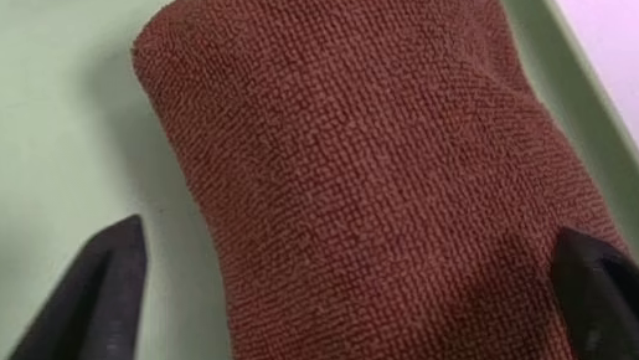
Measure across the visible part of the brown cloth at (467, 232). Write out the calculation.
Real span: about 7.4 cm
Edges: (227, 307), (597, 192)
Apparent span = sqrt((597 - 227)^2 + (307 - 192)^2) = 387 px
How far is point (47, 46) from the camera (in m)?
0.20
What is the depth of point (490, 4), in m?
0.17
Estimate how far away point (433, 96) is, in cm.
14.0
